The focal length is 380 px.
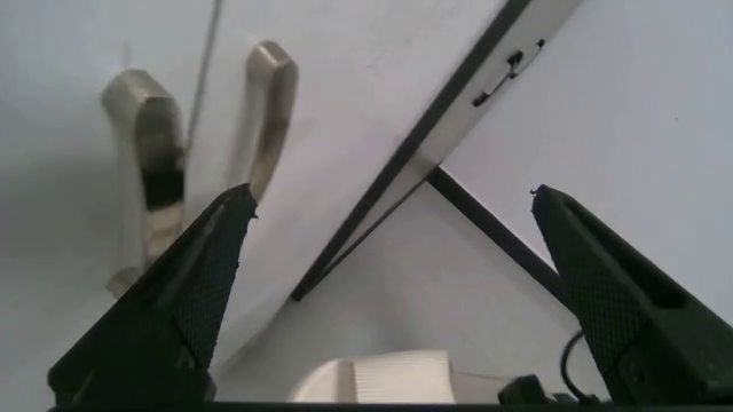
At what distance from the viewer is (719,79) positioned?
0.676m
